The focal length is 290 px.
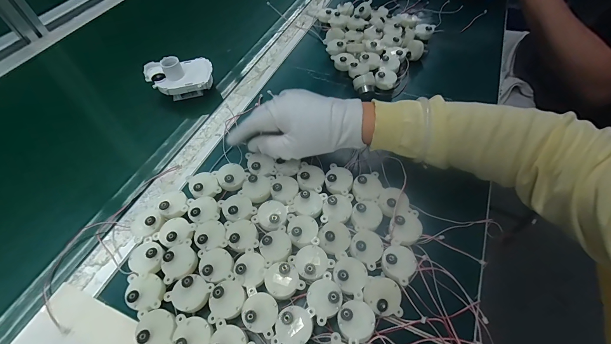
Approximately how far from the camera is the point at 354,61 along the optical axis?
45.1 centimetres

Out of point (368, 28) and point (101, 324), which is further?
point (368, 28)

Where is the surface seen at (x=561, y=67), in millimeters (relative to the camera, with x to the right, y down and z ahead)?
(477, -194, 538)

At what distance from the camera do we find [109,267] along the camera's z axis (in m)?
0.310

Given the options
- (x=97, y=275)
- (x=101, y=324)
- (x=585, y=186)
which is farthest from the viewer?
(x=97, y=275)

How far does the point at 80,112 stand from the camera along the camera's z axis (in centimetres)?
72.4

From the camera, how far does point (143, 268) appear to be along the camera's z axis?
0.282 metres

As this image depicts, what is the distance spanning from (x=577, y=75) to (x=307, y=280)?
605 millimetres

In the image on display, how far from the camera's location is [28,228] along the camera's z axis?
2.474ft

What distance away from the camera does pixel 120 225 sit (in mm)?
335

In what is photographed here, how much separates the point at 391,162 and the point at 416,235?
0.322ft

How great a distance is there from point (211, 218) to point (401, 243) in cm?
20.0

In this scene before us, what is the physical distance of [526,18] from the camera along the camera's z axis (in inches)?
21.27

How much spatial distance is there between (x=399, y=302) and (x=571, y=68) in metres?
0.555

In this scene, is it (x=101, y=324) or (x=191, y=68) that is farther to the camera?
(x=191, y=68)

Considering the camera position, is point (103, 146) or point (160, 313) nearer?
point (160, 313)

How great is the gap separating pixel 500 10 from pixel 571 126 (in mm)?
410

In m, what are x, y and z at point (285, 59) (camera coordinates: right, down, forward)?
(-0.035, -0.198, 0.507)

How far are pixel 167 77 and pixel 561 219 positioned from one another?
0.518 metres

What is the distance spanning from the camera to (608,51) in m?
0.470

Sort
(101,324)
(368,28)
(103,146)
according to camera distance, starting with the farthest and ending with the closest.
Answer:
(103,146), (368,28), (101,324)

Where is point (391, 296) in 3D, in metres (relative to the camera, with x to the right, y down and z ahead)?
(0.079, 0.114, 0.264)

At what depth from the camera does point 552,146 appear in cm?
26.0
